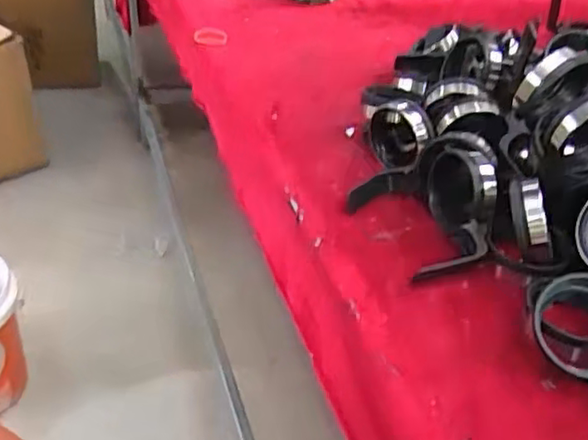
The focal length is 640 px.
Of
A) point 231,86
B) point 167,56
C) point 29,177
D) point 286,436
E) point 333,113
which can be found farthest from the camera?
point 167,56

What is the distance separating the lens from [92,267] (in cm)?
181.5

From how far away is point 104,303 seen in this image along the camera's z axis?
5.978 feet

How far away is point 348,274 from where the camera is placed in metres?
0.496

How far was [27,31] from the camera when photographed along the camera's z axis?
208.7 centimetres

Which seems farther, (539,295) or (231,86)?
(231,86)

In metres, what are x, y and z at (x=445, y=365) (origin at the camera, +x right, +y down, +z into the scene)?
(0.102, 0.098, 0.424)

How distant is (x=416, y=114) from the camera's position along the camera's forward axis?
1.999 ft

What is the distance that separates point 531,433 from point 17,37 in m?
1.900

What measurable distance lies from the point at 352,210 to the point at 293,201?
0.175ft

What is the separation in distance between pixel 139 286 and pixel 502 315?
1.395m

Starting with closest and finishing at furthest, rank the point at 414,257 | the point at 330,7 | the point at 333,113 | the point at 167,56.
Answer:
the point at 414,257, the point at 333,113, the point at 330,7, the point at 167,56

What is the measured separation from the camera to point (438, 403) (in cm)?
39.6

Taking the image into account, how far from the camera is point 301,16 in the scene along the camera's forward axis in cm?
112.8

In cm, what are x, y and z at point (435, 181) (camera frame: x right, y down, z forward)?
(12.3, -3.3, 55.4)

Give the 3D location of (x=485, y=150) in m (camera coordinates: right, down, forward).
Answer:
(0.170, -0.062, 0.567)

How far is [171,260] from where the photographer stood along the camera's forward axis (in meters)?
1.659

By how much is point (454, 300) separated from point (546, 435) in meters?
0.125

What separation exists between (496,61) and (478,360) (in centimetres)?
35.4

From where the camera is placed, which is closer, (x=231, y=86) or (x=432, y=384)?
(x=432, y=384)

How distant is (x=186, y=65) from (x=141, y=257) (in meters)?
0.817

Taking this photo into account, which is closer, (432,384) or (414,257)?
(432,384)

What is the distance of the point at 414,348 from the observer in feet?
1.427
